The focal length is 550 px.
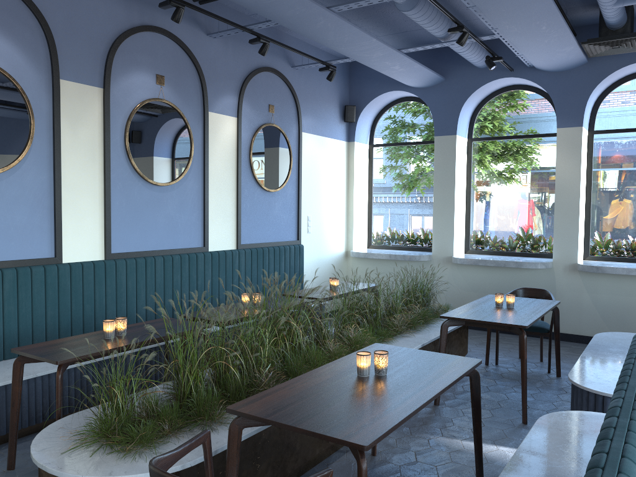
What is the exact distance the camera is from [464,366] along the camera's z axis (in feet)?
10.1

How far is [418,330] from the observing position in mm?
5292

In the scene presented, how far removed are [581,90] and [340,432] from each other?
6.14m

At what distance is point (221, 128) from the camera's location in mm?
6183

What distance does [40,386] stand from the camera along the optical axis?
12.9 ft

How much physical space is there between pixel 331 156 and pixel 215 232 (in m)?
2.69

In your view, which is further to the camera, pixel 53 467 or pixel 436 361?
pixel 436 361

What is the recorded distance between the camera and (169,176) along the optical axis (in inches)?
219

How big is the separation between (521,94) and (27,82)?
241 inches

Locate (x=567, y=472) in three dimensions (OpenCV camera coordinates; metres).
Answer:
(1.13, 1.06, 2.49)

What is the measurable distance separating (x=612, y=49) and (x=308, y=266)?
4.52m

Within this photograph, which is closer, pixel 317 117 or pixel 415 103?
pixel 317 117

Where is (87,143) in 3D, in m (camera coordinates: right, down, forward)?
(-2.00, -0.83, 4.79)

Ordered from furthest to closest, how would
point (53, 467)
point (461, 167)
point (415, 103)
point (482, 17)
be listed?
1. point (415, 103)
2. point (461, 167)
3. point (482, 17)
4. point (53, 467)

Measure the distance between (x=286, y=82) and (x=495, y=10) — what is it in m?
3.01

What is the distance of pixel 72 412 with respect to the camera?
420 cm

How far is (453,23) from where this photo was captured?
600 centimetres

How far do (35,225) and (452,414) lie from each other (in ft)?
12.1

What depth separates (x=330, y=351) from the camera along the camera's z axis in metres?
4.15

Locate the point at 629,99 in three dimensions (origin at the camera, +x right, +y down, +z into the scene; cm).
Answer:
(391, -174, 691)

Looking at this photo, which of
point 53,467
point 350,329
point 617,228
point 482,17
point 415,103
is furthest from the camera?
point 415,103

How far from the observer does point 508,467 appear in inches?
99.7

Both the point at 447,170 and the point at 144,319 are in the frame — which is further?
the point at 447,170
